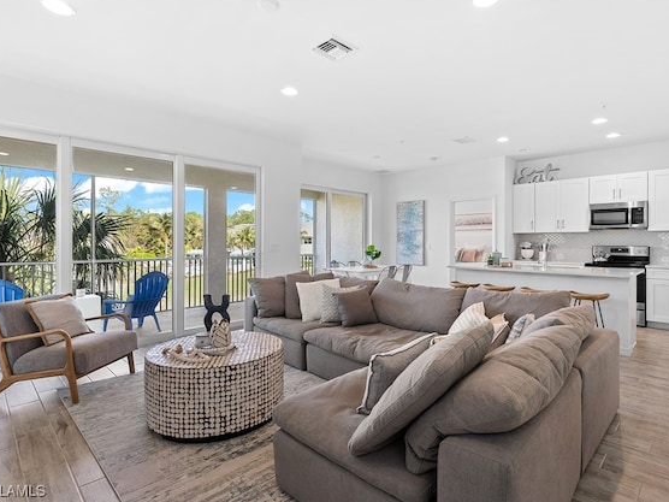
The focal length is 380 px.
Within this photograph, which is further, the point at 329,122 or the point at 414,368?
the point at 329,122

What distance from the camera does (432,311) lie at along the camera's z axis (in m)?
3.36

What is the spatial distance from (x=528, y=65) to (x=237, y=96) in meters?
2.87

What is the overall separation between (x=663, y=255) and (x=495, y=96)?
13.2 feet

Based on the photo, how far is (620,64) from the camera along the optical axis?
3214 mm

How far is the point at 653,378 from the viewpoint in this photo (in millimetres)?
3330

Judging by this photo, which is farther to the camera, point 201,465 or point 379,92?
point 379,92

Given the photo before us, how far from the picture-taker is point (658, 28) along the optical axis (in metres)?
2.67

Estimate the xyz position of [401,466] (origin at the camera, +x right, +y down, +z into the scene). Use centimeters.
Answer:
(24, 78, 139)

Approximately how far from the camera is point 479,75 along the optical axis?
3500mm

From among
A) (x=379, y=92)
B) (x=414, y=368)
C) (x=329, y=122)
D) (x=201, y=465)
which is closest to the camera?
(x=414, y=368)

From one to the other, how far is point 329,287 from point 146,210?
255 centimetres

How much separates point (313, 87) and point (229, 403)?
2998 millimetres

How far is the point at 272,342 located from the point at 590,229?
563 cm

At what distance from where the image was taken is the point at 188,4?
253 centimetres

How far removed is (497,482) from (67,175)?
15.6 ft

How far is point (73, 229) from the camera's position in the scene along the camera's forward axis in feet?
13.9

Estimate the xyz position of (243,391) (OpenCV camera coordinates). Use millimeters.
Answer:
(-562, 875, 2414)

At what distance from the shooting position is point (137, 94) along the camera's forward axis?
4.12 metres

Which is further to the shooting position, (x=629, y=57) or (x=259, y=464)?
(x=629, y=57)

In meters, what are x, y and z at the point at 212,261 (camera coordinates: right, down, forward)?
(-1.66, 0.15, 5.29)

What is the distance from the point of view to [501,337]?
2393 millimetres

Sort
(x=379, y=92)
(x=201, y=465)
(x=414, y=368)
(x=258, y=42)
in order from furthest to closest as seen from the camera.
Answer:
(x=379, y=92), (x=258, y=42), (x=201, y=465), (x=414, y=368)
